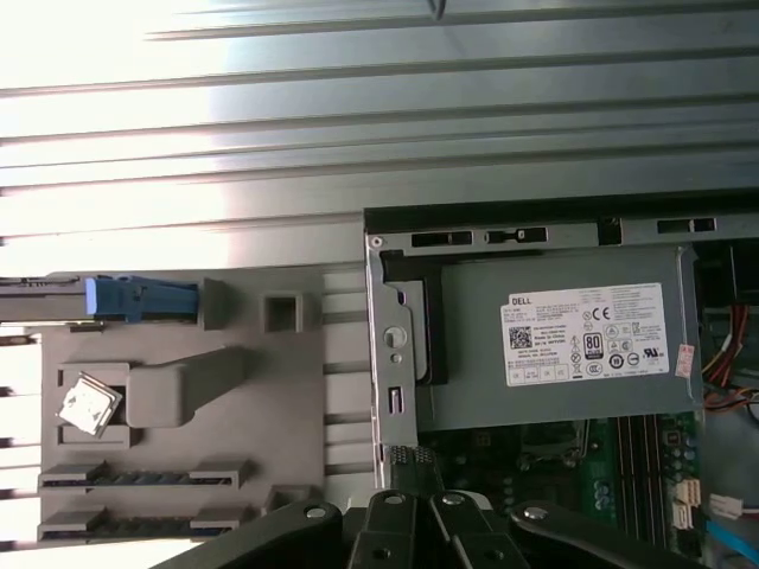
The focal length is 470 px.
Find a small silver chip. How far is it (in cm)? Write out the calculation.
Location: (90, 402)
Opposite edges: (68, 392), (110, 418)
Size in pixels = √((110 − 68)² + (418 − 392)²) = 49 px
Actual size ≈ 3.7 cm
Depth = focal length × actual size ÷ size in pixels = 470 × 3.7 ÷ 49 = 35.5 cm
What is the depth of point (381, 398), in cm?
20.0
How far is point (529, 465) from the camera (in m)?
0.350
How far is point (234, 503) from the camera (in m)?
0.361
